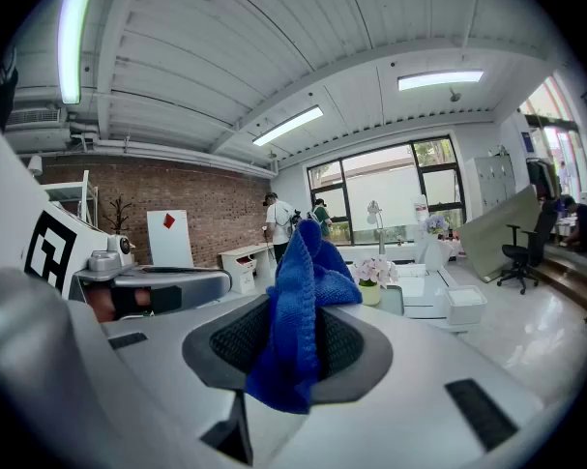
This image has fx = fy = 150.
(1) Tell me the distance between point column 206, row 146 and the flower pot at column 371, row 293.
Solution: about 3.40 m
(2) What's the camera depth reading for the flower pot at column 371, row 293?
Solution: about 0.50 m
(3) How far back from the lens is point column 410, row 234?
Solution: about 2.72 m
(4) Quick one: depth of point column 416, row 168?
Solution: about 2.40 m
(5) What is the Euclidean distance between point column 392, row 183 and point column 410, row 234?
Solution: about 1.20 m
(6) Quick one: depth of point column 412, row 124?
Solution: about 1.94 m
